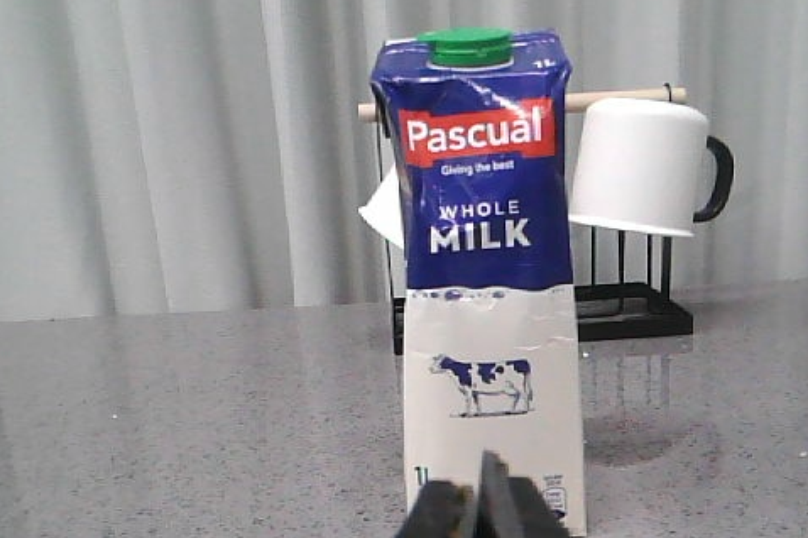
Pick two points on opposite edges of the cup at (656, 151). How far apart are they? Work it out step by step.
Actual size ≈ 8.7 cm
Edges: (645, 233), (663, 102)
Size in pixels = sqrt((663 - 645)^2 + (233 - 102)^2) = 132 px
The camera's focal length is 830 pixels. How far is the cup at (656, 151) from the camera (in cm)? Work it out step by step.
Depth = focal length * actual size / size in pixels = 830 * 8.7 / 132 = 54.7 cm
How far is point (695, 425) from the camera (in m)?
0.460
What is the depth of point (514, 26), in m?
0.724
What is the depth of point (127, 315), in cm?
79.1
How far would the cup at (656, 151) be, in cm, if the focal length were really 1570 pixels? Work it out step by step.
Depth = focal length * actual size / size in pixels = 1570 * 8.7 / 132 = 103.5 cm
